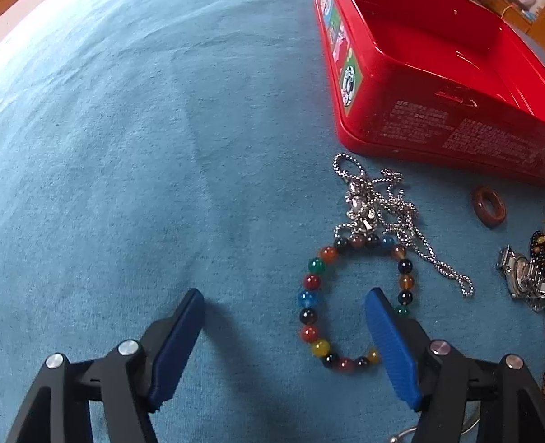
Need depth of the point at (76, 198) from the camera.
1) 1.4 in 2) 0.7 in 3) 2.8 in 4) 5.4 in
4
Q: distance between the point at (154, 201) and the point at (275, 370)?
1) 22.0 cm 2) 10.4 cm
2
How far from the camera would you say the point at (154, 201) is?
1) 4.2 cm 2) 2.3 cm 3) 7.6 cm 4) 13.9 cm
4
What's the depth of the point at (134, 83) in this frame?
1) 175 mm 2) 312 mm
1
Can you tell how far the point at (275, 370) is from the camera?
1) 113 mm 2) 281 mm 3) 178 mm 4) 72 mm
1
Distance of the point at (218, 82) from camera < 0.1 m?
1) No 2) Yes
1
